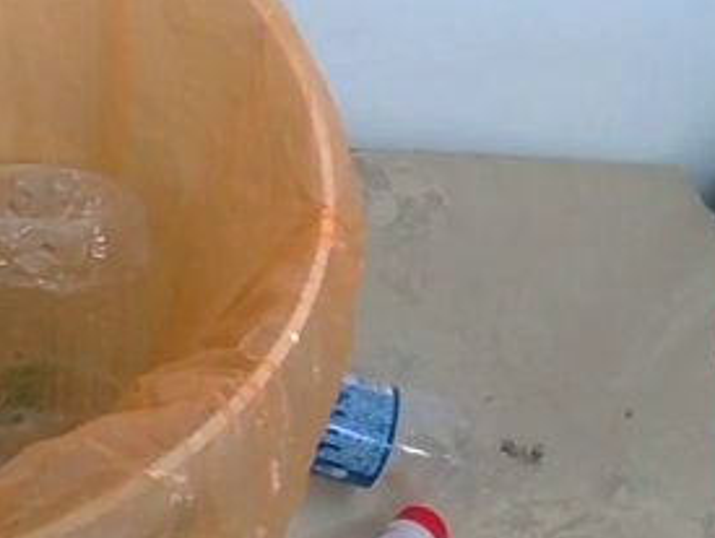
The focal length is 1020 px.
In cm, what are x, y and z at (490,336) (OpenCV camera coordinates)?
(8.7, 4.6, 68.5)

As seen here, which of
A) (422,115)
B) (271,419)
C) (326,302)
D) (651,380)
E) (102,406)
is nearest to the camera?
(271,419)

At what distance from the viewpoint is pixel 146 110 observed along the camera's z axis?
0.311 meters

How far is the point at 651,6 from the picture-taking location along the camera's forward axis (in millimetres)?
781

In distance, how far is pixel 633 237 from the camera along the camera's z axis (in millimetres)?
831

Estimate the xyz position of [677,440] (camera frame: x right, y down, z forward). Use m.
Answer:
(0.213, 0.115, 0.686)

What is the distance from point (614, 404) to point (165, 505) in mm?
560

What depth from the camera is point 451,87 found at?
773mm

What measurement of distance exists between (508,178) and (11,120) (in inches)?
20.94

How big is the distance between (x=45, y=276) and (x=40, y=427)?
4.7cm

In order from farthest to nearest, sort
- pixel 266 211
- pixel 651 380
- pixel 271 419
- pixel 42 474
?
pixel 651 380, pixel 266 211, pixel 271 419, pixel 42 474

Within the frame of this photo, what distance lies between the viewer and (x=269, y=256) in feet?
0.783

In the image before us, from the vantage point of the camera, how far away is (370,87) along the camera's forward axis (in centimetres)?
74.6

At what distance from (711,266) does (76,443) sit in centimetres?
75.9

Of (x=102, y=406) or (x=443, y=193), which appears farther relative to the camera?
(x=443, y=193)

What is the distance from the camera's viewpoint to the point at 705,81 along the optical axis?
2.845 ft

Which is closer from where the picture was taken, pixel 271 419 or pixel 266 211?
pixel 271 419

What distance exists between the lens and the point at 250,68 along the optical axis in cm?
27.2

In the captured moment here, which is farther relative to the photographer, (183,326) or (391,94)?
(391,94)

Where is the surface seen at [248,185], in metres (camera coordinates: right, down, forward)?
(-0.029, -0.022, 0.273)

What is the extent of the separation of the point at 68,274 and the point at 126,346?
0.099ft

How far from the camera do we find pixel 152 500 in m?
0.165

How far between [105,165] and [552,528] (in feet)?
1.228
